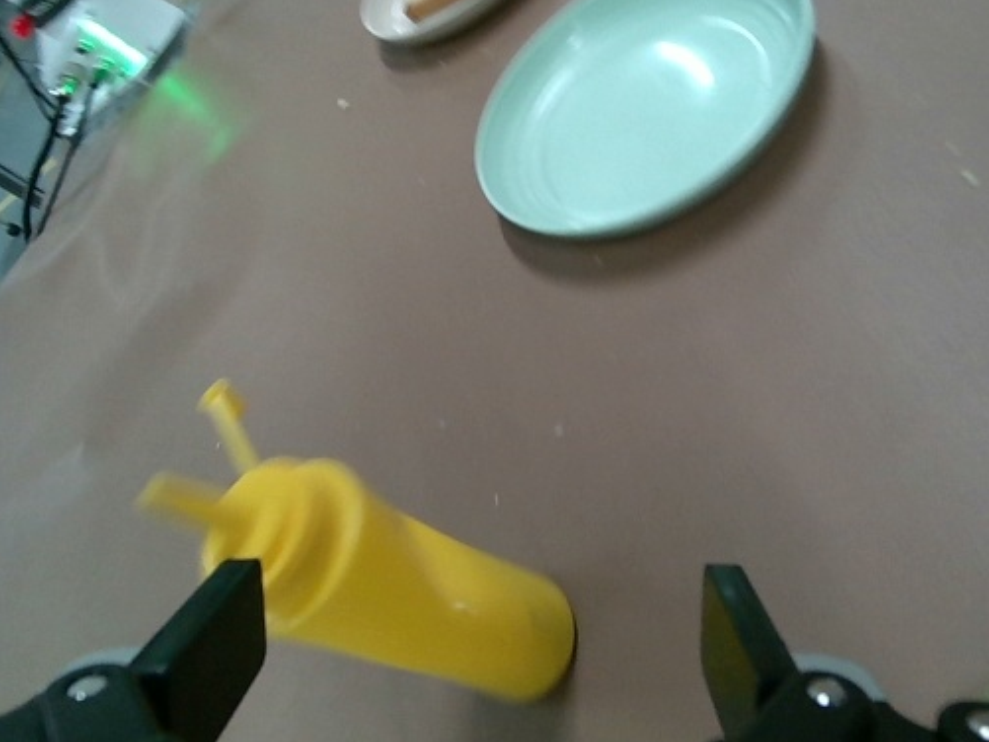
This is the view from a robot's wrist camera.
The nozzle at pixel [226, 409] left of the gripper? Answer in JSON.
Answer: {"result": true}
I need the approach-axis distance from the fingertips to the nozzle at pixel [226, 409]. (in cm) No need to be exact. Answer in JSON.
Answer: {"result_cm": 6}
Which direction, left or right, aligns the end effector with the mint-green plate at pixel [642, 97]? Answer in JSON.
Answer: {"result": "right"}
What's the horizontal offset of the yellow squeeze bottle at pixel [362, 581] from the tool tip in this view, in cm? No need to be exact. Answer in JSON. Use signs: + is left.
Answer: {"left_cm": 3}
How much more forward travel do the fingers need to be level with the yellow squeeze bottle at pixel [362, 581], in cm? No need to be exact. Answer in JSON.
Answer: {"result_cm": 3}
